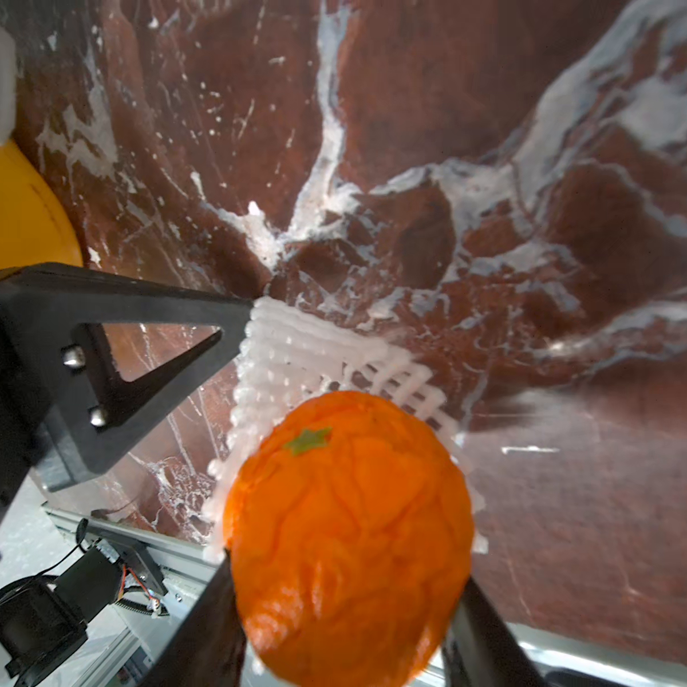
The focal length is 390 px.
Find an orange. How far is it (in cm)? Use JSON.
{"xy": [349, 521], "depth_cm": 6.8}
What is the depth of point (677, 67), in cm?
7.5
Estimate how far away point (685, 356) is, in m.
0.094
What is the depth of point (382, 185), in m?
0.116
